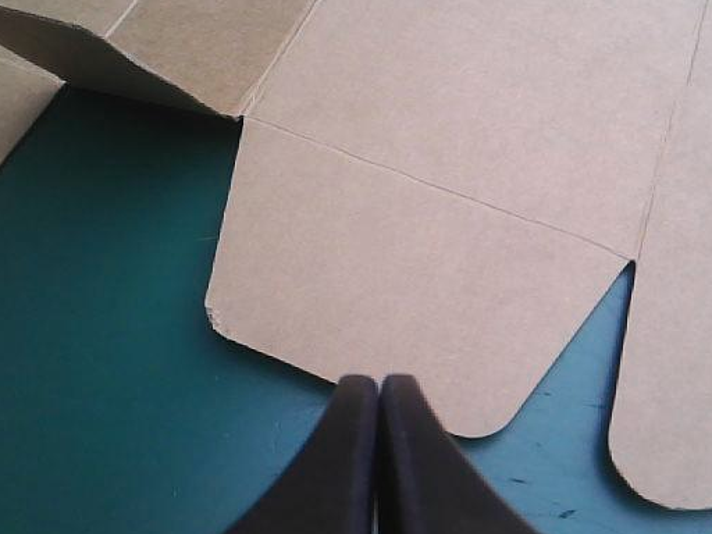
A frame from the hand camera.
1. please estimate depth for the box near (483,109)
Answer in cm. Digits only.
32.2
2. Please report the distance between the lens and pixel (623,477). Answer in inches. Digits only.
9.5
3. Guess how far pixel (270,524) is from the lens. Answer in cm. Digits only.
7.5
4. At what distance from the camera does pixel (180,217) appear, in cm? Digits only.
30.1
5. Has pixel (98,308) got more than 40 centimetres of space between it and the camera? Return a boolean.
false
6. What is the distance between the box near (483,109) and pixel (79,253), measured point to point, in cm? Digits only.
19.2
